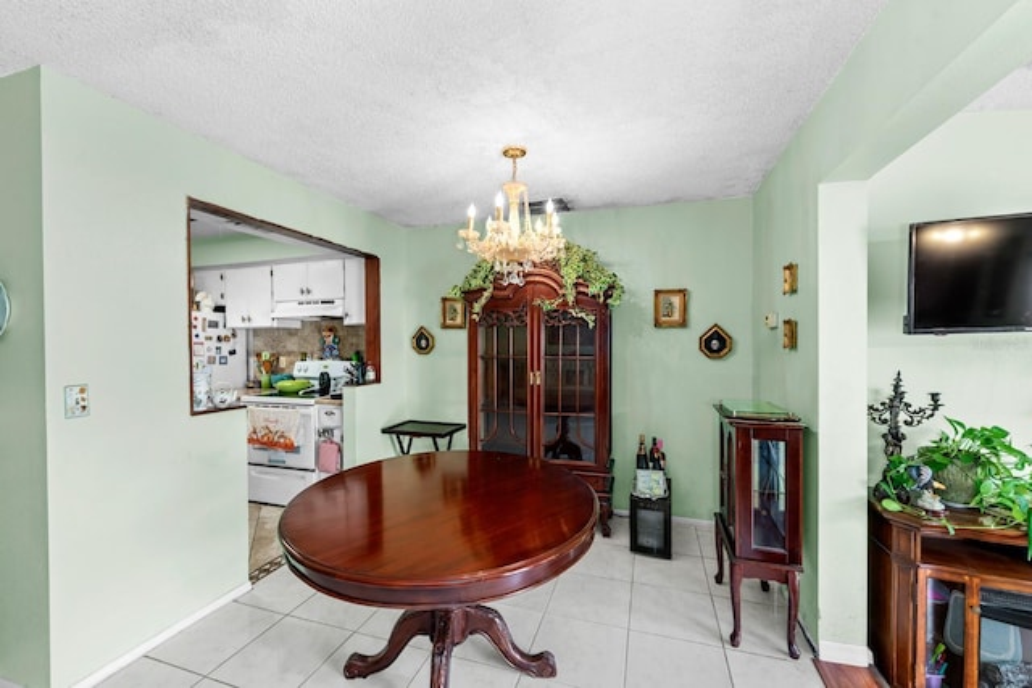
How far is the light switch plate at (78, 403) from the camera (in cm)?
173.1
